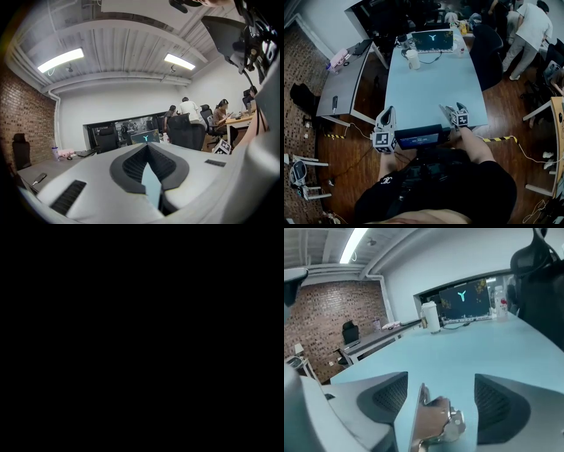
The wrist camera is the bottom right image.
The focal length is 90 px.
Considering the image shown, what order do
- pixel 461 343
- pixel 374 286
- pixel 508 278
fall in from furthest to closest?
pixel 374 286
pixel 508 278
pixel 461 343

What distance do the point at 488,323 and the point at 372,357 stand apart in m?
0.698

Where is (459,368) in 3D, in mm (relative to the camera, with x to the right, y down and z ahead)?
(90, 78, 228)

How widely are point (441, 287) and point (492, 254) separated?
1237 mm

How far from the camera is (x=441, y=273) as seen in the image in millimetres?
1607

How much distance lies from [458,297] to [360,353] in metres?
0.979

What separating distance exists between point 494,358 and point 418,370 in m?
0.220

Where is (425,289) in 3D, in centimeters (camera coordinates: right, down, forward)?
(-0.6, -117.1, 194.5)

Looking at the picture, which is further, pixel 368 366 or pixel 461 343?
pixel 368 366

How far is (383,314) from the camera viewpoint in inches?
109.02

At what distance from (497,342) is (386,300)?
2.834 m

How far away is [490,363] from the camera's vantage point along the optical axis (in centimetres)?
19.6

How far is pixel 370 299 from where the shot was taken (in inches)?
95.70

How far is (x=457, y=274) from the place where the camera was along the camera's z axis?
147.1 centimetres

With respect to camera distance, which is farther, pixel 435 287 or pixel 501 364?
pixel 435 287

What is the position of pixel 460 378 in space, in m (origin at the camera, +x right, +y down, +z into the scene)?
(0.080, 0.092, 0.198)

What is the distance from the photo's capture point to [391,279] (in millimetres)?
2289

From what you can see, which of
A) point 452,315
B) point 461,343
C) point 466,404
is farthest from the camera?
point 452,315

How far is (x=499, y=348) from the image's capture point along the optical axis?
0.229 m

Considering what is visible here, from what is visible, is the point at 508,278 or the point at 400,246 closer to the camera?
the point at 508,278

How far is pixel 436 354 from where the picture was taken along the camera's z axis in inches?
13.48

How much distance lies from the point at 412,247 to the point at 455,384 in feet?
8.936

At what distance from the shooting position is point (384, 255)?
5.190 ft
